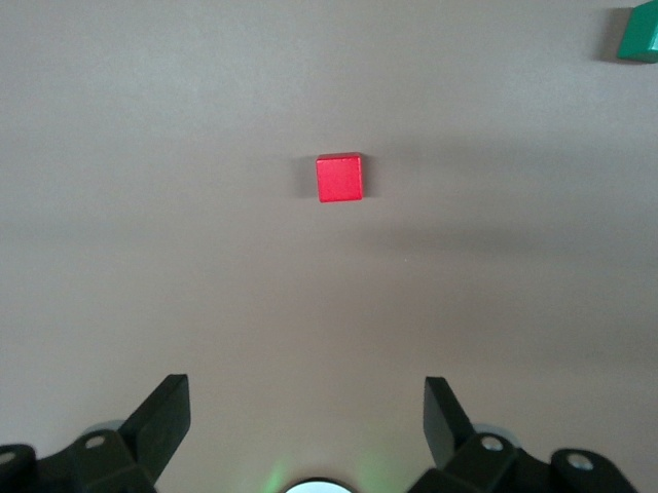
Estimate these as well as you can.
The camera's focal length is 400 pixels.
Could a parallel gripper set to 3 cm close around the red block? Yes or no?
no
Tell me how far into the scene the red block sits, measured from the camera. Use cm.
44.4
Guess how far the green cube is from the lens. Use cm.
41.1
